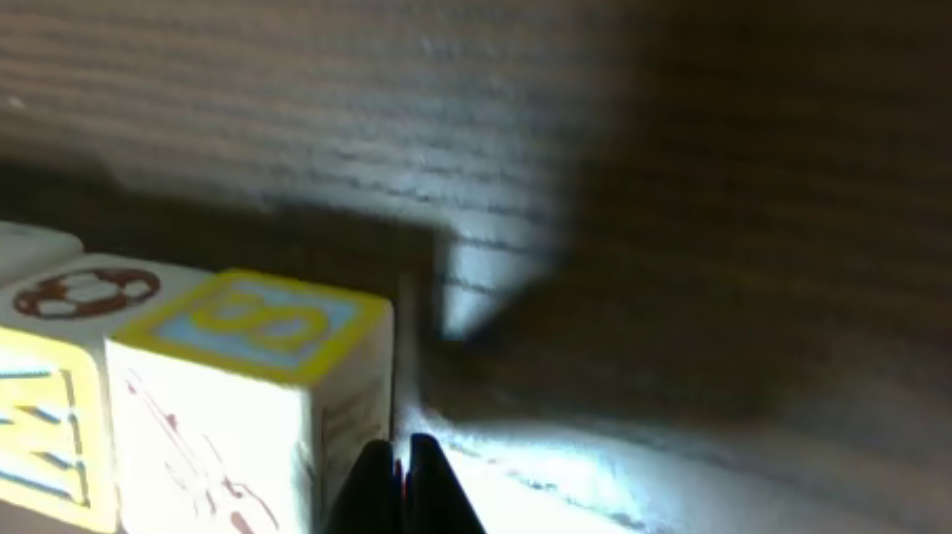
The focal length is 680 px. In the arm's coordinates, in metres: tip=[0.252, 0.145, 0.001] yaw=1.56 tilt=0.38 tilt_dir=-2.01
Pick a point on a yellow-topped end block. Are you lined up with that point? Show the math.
Yellow-topped end block: pixel (257, 343)
Where the gripper would land: (420, 440)
Gap right in the picture ≈ -0.014 m
Gap up in the picture ≈ 0.024 m
Picture right, in the arm's axes = (cos(yaw), sin(yaw)) = (cos(1.56), sin(1.56)) = (0.011, 1.000)
Picture up, in the arm's axes = (-sin(yaw), cos(yaw)) = (-1.000, 0.011)
Move = gap right * picture right + gap up * picture up = -0.014 * (0.011, 1.000) + 0.024 * (-1.000, 0.011) = (-0.024, -0.014) m
Goal = tip + move = (0.252, 0.145) + (-0.024, -0.014) = (0.228, 0.131) m
Length of the move = sqrt((-0.024)^2 + (-0.014)^2) = 0.028 m
Lined up (within 0.02 m)? 0.028 >= 0.02, so no
